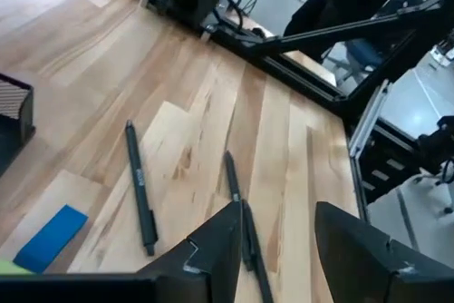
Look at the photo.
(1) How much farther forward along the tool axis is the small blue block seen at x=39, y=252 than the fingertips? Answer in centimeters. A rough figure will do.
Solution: 7 centimeters
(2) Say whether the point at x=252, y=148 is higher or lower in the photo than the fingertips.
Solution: higher
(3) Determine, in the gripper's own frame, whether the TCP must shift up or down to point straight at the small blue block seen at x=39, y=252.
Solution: down
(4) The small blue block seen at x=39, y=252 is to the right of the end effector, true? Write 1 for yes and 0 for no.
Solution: 0
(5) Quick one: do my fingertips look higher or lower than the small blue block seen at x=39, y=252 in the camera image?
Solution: higher
